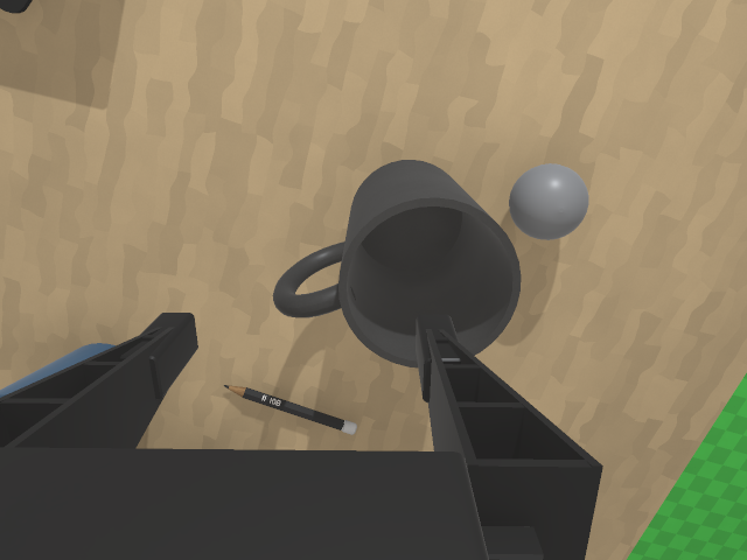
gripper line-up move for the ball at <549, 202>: 105mm to the right; 18mm up
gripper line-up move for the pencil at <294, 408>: 32mm to the left; 123mm down
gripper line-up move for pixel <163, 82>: 91mm to the left; 74mm up
